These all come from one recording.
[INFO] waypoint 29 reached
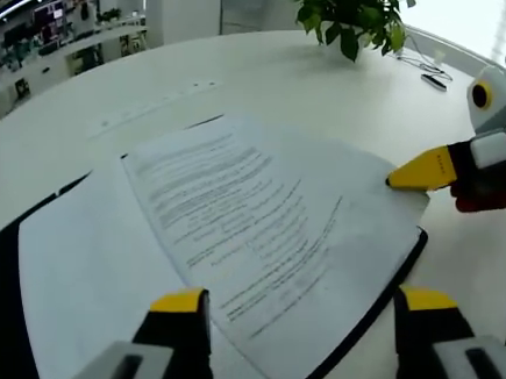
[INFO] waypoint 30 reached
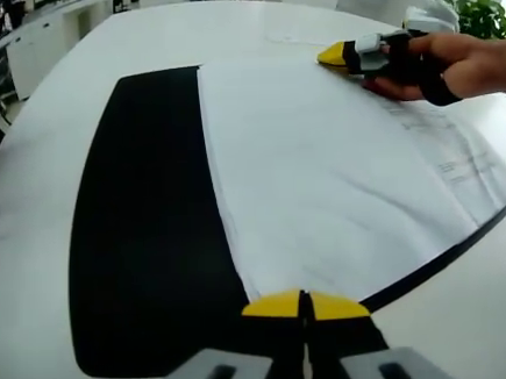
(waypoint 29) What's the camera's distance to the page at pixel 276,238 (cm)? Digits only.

19.9

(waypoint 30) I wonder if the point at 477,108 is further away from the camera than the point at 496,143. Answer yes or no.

Yes.

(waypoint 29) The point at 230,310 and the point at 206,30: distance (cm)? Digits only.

307.7

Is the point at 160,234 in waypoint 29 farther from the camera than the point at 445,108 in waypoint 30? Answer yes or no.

No.

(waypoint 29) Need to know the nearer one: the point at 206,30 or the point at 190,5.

point at 190,5

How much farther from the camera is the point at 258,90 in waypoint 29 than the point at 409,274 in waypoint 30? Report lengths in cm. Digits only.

32.4

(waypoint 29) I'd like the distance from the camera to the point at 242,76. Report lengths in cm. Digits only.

51.1

